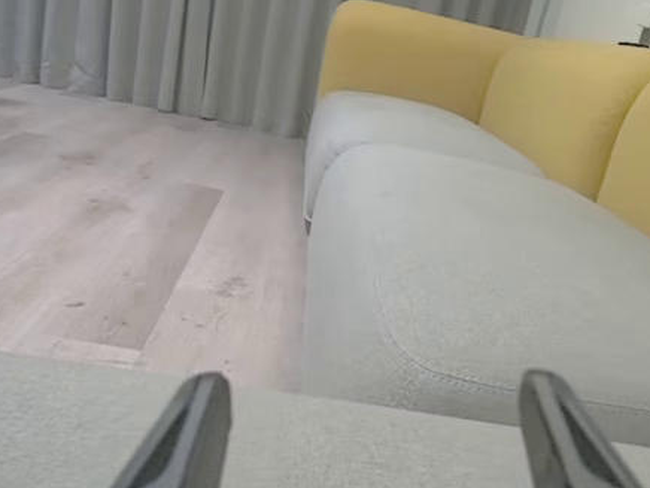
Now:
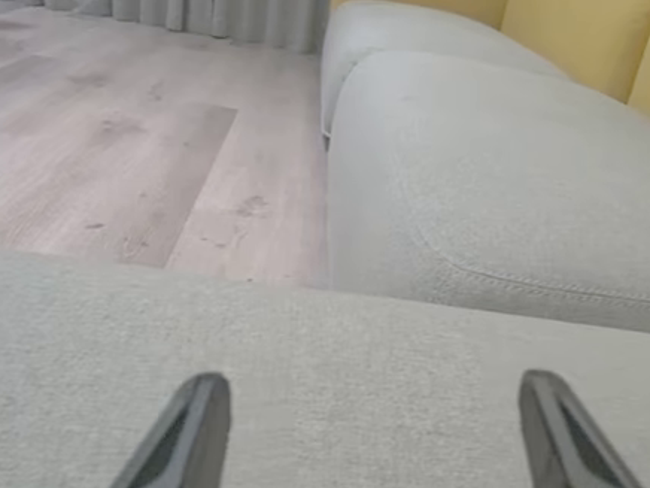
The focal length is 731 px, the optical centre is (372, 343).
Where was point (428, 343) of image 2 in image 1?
[386, 455]
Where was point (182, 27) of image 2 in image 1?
[173, 108]
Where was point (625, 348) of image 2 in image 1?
hidden
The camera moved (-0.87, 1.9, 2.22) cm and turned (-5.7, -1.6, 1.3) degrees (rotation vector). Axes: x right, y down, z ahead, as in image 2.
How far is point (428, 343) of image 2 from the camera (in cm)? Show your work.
Match in image 1: (386, 455)
Lens distortion: small
Without the rotation = (386, 455) rotated by (5.7, 1.6, -1.3) degrees = (408, 381)
Shift in y = 381 - 343 = 38 px
Pixels from centre = 381 - 343 = 38 px
Depth = (focal length × move down - pixels from centre × move ahead) / shift = (731 × 1.9 - 38 × 2.22) / 38 = (1388.9 - 84.36) / 38 = 1304.54 / 38 = 34.3 cm
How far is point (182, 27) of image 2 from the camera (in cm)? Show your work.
Match in image 1: (173, 108)
Lens distortion: small
Without the rotation = (173, 108) rotated by (5.7, 1.6, -1.3) degrees = (181, 32)
Shift in y = 32 - 27 = 5 px, too small to triangulate
Estimated depth ≈ 328.5 cm
